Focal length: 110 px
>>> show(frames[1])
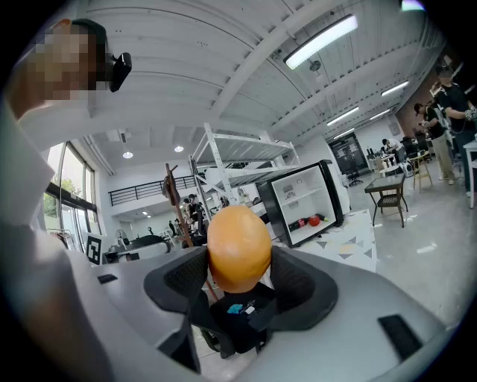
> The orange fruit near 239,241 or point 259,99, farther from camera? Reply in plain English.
Of the pair the orange fruit near 239,241 and point 259,99, the one farther out is point 259,99.
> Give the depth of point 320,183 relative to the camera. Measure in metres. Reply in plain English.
The distance between the lens and point 320,183 is 0.70 meters.
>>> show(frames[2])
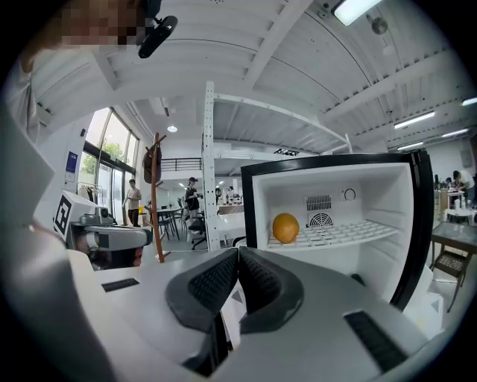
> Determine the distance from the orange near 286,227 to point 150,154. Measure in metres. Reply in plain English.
A string stretched from the orange near 286,227 to point 150,154 would measure 0.91 meters.
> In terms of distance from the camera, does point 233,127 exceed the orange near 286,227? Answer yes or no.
yes
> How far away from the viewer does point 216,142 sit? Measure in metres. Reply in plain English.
Measured from the camera, point 216,142 is 1.21 meters away.
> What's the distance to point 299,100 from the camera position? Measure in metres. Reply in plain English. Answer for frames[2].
The camera is separated from point 299,100 by 1.63 meters.
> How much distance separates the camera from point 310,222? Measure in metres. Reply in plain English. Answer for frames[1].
Measured from the camera, point 310,222 is 0.73 meters away.
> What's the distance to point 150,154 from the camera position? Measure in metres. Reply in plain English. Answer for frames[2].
The distance between the lens and point 150,154 is 0.65 meters.
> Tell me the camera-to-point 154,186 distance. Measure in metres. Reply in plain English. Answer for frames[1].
From the lens, point 154,186 is about 5.25 meters away.
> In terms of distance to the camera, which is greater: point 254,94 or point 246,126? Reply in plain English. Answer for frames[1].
Comparing point 246,126 and point 254,94, the more distant object is point 246,126.
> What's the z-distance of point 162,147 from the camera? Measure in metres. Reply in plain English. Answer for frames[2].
The camera is separated from point 162,147 by 5.48 meters.
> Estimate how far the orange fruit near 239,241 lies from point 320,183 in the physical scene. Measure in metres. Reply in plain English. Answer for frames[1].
From point 320,183 to the orange fruit near 239,241 it is 0.84 meters.
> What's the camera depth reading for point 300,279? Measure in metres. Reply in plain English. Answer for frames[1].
Point 300,279 is at a depth of 0.06 meters.
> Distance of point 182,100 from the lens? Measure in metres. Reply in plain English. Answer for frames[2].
Along the camera's viewing axis, point 182,100 is 3.20 meters out.
